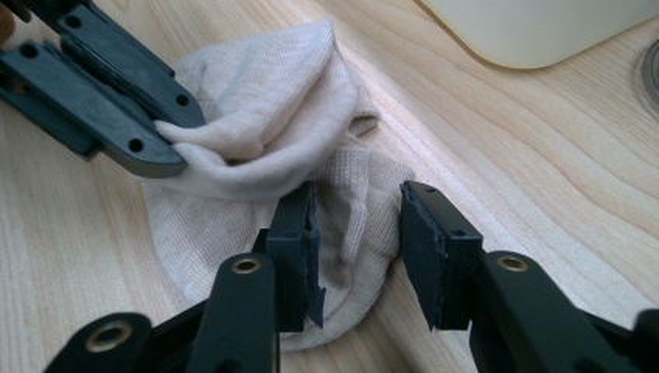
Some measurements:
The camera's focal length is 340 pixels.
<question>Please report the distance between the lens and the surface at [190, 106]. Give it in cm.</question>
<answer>The depth is 8.7 cm.</answer>
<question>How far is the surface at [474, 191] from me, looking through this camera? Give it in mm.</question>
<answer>Depth: 118 mm.</answer>
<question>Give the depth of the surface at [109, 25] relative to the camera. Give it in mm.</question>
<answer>84 mm or so.</answer>
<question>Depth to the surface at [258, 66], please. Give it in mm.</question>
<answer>Close to 98 mm.</answer>
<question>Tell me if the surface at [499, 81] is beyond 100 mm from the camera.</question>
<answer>Yes</answer>
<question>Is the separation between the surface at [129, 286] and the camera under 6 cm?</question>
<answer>No</answer>
